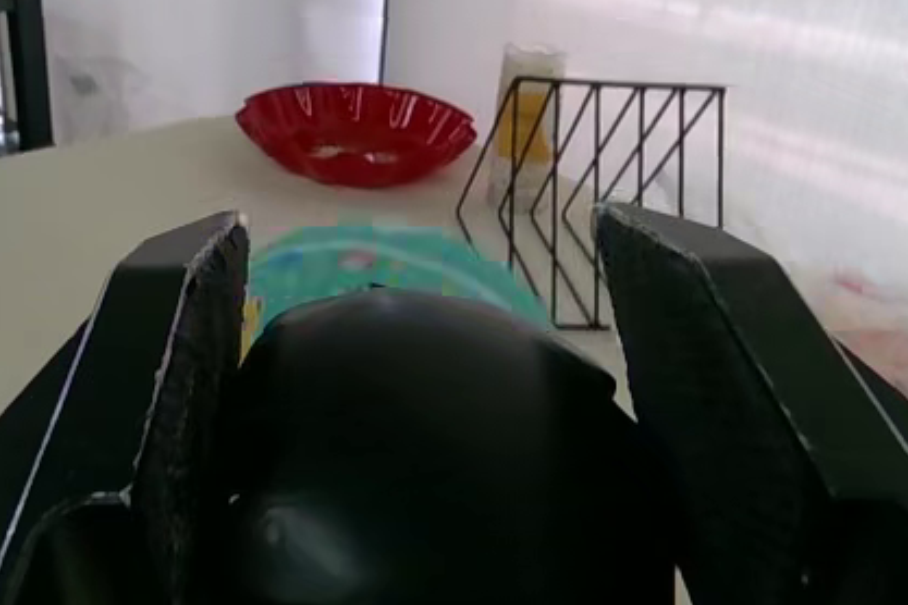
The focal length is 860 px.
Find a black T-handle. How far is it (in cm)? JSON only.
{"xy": [436, 473], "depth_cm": 7.0}
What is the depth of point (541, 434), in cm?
7.4
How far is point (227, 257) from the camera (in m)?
0.091
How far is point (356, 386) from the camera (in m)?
0.076
